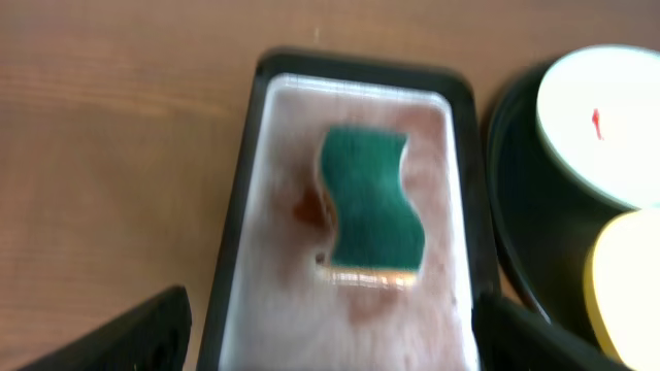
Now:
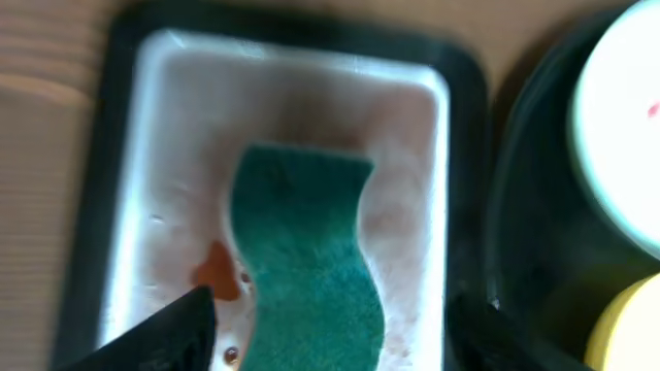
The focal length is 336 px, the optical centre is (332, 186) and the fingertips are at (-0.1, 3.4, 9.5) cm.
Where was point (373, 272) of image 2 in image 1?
[414, 208]
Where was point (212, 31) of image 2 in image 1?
[310, 74]
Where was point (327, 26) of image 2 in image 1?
[374, 68]
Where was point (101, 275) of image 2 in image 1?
[244, 205]
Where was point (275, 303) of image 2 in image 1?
[352, 216]
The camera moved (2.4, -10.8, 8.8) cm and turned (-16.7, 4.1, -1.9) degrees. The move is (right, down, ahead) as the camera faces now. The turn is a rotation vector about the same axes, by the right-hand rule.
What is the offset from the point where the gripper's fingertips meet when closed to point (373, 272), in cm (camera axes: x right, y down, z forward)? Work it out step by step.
In image 1: (414, 208)
Lens distortion: small
Without the rotation = (414, 208) rotated by (16.7, -4.1, 1.9) degrees = (391, 111)
Disparity in y = 111 - 272 = -161 px
Pixels from centre = 111 - 186 = -75 px
Depth = (focal length * move down - pixels from centre * move ahead) / disparity = (336 * (-10.8) - (-75) * 8.8) / (-161) = (-3628.8 - (-660)) / (-161) = -2968.8 / (-161) = 18.4 cm
Right of the camera = (x - centre x) * depth / focal length = (373 - 332) * 18.4 / 336 = 2.2 cm
Down from the camera = (y - centre y) * depth / focal length = (272 - 186) * 18.4 / 336 = 4.7 cm
Offset = (right, down, depth) - fingertips = (2.2, 4.7, 18.4) - (-0.1, 3.4, 9.5) = (2.3, 1.3, 8.9) cm
If I closed now, would that point be between the fingertips? no
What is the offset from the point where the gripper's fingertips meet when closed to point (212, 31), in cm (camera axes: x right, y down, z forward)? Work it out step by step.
In image 1: (310, 74)
Lens distortion: small
Without the rotation = (310, 74) rotated by (16.7, -4.1, 1.9) degrees = (286, -53)
Disparity in y = -53 - 31 = -84 px
Pixels from centre = -53 - 186 = -239 px
Depth = (focal length * move down - pixels from centre * move ahead) / disparity = (336 * (-10.8) - (-239) * 8.8) / (-84) = (-3628.8 - (-2103.2)) / (-84) = -1525.6 / (-84) = 18.2 cm
Right of the camera = (x - centre x) * depth / focal length = (212 - 332) * 18.2 / 336 = -6.5 cm
Down from the camera = (y - centre y) * depth / focal length = (31 - 186) * 18.2 / 336 = -8.4 cm
Offset = (right, down, depth) - fingertips = (-6.5, -8.4, 18.2) - (-0.1, 3.4, 9.5) = (-6.4, -11.8, 8.7) cm
If I closed now, would that point be between the fingertips? no
